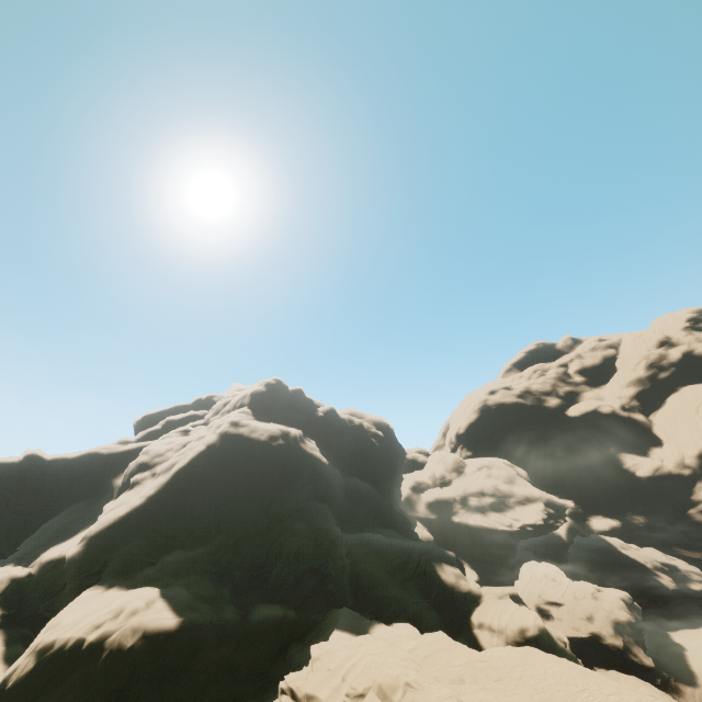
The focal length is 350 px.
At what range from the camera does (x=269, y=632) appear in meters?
26.0

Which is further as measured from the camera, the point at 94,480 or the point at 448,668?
the point at 94,480

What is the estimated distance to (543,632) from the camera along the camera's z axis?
30031 mm

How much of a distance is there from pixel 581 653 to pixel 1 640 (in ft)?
188

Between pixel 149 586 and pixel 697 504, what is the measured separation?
10941 centimetres

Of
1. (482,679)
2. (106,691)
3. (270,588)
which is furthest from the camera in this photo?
(270,588)

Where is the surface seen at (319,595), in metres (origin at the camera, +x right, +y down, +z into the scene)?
(-2.74, 21.37, 30.73)

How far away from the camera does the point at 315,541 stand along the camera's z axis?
3431cm

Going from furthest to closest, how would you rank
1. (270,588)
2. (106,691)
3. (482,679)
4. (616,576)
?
(616,576) > (270,588) > (482,679) > (106,691)

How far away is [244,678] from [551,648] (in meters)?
25.2

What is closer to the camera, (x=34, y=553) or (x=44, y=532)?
(x=34, y=553)

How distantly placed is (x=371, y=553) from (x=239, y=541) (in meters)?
14.6

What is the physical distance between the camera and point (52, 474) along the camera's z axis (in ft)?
142

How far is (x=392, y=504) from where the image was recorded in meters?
57.8

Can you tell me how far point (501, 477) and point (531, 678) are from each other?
6053cm

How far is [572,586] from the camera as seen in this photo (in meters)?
49.3

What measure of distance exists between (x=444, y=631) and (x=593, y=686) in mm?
15059

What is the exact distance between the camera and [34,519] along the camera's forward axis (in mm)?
41625

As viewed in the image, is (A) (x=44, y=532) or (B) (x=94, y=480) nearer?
(A) (x=44, y=532)

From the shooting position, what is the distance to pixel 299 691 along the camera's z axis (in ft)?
58.9

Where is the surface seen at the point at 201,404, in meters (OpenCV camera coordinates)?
(-26.61, 9.45, 62.38)

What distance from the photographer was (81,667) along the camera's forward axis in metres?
19.6

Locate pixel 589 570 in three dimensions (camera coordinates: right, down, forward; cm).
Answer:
(4358, 4018, 6412)
